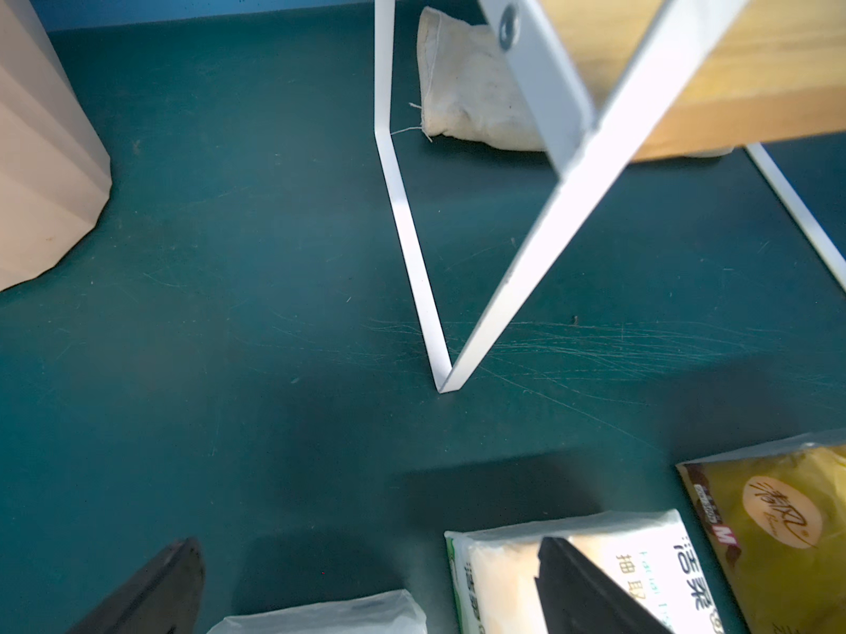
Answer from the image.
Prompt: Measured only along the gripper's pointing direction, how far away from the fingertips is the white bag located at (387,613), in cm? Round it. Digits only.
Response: 2

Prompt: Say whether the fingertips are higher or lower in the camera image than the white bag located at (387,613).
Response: higher

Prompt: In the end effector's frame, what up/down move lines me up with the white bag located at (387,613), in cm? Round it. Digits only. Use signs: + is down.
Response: 8

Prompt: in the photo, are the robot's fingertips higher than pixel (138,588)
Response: yes

